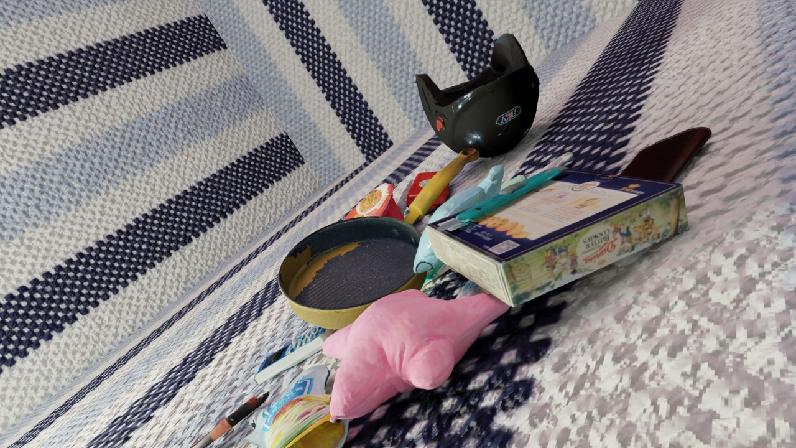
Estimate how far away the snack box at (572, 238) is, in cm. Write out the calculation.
Endpoints: (454, 269), (680, 183)
True span: about 23.2 cm
Span in pixels = sqrt((680 - 454)^2 + (269 - 183)^2) = 242 px
Focal length: about 570 px
Distance from the camera = focal length * true span / span in pixels = 570 * 23.2 / 242 = 54.6 cm
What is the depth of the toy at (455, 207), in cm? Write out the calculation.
Endpoints: (497, 164), (414, 272)
True span: about 16.5 cm
Span in pixels = sqrt((497 - 414)^2 + (272 - 164)^2) = 136 px
Distance from the camera = focal length * true span / span in pixels = 570 * 16.5 / 136 = 69.2 cm
